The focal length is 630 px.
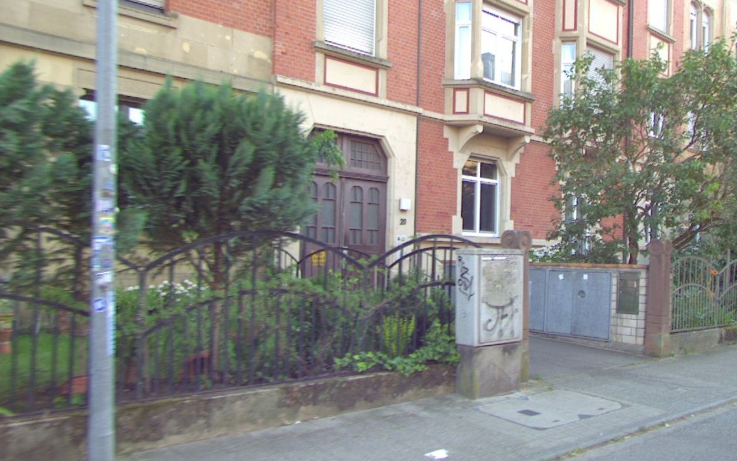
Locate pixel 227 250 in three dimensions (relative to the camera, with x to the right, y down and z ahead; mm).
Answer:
(-1149, 164, 5293)

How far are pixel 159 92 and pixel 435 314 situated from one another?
3.38 meters

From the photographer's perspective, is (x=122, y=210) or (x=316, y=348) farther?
(x=316, y=348)

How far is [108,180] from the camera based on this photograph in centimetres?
442

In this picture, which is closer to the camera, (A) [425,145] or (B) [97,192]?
(B) [97,192]

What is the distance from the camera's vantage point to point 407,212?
1406cm

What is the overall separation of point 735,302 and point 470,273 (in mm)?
8849

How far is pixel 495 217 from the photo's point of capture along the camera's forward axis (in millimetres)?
16397

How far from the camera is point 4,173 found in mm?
4419

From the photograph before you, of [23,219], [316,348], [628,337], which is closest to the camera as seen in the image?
[23,219]

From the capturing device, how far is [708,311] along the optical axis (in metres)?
10.8

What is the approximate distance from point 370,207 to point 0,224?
32.5 feet

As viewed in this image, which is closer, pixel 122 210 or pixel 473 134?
pixel 122 210

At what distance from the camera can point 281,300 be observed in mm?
5448

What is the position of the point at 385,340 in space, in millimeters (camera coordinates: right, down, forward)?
(194, 1093, 6469)

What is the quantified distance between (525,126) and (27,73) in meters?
13.0

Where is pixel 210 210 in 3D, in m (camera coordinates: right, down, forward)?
(-1.25, -0.15, 5.15)

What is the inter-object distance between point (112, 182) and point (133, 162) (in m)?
0.37

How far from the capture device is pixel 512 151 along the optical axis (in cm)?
1629

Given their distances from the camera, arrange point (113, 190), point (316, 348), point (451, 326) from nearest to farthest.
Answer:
point (113, 190) → point (316, 348) → point (451, 326)

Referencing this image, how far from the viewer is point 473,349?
6.44 m

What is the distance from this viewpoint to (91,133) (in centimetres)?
461

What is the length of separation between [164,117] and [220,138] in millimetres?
449
